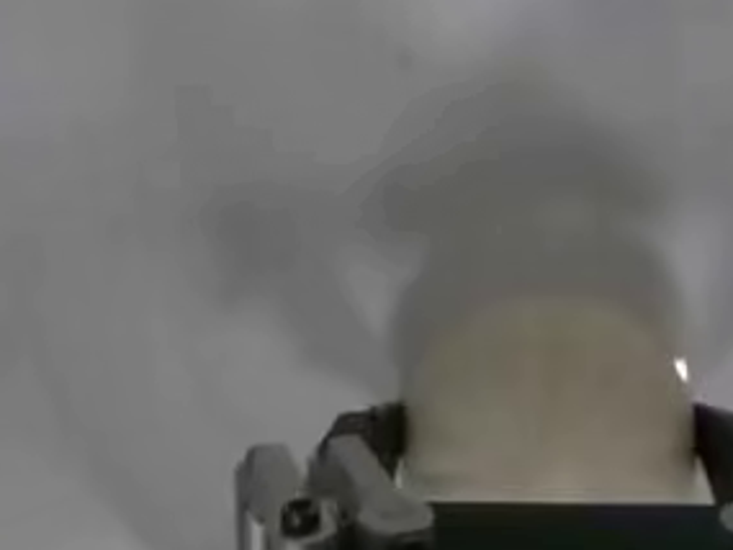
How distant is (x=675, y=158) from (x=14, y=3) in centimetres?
18.3

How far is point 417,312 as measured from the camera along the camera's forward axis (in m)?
0.243

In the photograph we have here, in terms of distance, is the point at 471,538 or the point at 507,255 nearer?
the point at 471,538

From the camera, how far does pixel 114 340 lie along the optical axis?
244mm

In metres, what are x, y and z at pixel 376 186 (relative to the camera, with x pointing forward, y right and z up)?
(0.241, 0.004, 0.025)

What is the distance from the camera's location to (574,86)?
23.5 cm

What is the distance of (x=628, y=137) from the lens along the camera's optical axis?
235 mm

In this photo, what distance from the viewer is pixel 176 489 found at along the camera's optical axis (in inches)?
9.74

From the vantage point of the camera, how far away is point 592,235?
0.237m

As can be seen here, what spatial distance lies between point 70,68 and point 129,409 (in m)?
0.093

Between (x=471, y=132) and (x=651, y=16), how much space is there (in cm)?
6.3

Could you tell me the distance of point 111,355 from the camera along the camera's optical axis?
24.4 cm

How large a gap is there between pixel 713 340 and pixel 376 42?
0.131 metres

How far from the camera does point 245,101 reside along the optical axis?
24.0 centimetres

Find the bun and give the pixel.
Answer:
(538, 391)

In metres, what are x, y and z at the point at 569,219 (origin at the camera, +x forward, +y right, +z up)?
(0.238, 0.059, 0.016)

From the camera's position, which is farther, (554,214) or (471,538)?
(554,214)
